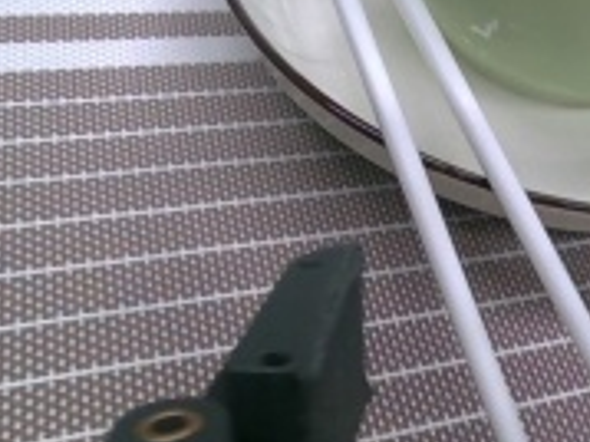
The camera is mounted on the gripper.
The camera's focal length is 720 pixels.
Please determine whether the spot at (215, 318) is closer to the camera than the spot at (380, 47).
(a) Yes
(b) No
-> a
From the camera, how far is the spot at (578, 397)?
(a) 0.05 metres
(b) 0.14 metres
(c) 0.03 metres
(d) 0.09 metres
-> b
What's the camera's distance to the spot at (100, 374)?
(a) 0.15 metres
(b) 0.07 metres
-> a
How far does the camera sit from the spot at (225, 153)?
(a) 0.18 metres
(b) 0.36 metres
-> a
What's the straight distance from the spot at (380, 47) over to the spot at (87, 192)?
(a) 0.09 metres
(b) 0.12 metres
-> a
